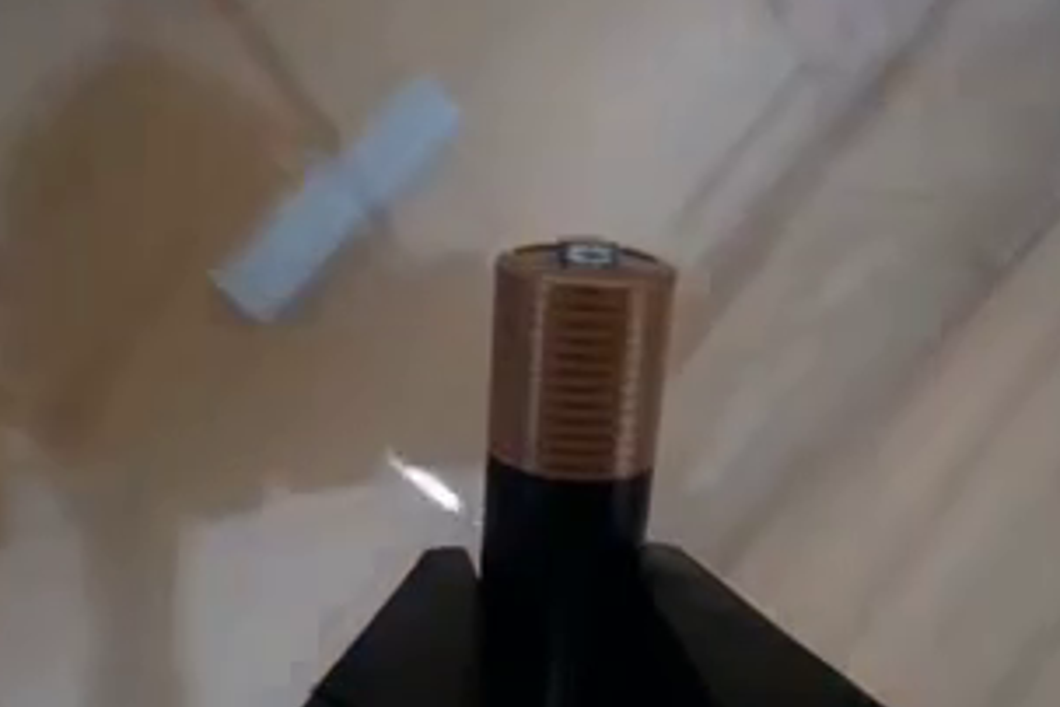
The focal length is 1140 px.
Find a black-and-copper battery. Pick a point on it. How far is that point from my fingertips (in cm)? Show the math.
Where the fingertips would meet: at (543, 603), depth ≈ 11.0 cm
Black-and-copper battery: at (582, 292), depth ≈ 8.5 cm
Ahead = object depth − fingertip depth = 8.5 − 11.0 = -2.5 cm
Right of the fingertips ≈ 0.1 cm
Down from the fingertips ≈ -2.8 cm
Straight-line distance = √(ahead² + right² + down²) = √((-2.5)² + 0.1² + (-2.8)²) = 3.8 cm
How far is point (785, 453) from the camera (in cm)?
17.8
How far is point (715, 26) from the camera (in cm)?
16.2
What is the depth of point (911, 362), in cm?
18.1
